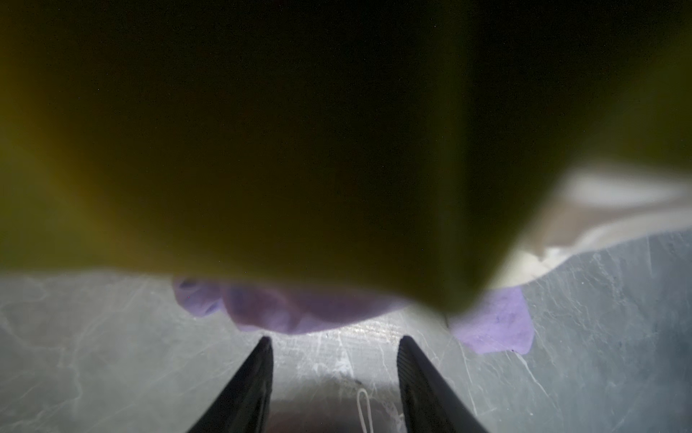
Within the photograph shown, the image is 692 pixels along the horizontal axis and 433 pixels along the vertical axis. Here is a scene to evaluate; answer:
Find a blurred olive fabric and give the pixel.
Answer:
[262, 150]

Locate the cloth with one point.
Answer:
(269, 311)

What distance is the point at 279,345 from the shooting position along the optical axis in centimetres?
15.3

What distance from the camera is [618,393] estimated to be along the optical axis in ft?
0.848

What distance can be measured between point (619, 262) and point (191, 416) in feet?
1.186

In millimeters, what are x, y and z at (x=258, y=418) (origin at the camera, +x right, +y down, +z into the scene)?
(-25, 60, 75)

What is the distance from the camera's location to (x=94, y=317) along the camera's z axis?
0.125m

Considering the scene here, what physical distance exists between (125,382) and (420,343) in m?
0.186

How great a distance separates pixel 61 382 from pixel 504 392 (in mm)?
313

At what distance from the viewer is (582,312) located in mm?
220

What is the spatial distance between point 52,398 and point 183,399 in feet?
0.203

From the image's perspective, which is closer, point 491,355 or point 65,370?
point 65,370

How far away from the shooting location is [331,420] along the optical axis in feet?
0.564

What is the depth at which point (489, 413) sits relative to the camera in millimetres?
214

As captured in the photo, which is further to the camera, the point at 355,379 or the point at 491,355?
the point at 491,355

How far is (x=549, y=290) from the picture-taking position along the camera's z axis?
0.671ft

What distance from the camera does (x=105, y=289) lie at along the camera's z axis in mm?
124

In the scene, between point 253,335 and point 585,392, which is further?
point 585,392

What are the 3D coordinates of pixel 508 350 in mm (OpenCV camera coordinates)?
(144, 109, 205)
